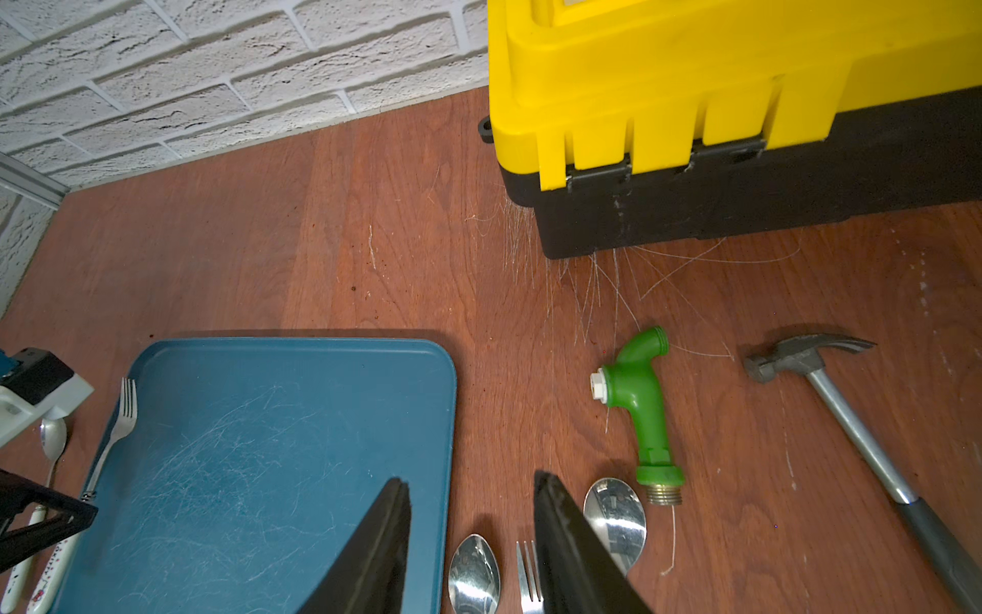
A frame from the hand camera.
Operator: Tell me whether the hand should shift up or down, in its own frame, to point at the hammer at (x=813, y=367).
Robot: In the tool frame, pointing straight at the hammer at (x=813, y=367) requires the gripper to move down.
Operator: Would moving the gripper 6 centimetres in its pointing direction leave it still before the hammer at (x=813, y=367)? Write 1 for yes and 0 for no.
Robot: 1
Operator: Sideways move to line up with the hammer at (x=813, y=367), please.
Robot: 20.6 centimetres to the right, roughly.
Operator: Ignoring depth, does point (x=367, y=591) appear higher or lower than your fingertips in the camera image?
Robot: Point (x=367, y=591) is lower in the camera image.
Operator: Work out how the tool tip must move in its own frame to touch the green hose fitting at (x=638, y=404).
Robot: Go 10.3 centimetres to the right, 6.5 centimetres down and 10.8 centimetres forward.
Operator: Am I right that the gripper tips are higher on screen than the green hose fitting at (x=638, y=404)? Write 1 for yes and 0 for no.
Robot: 0.
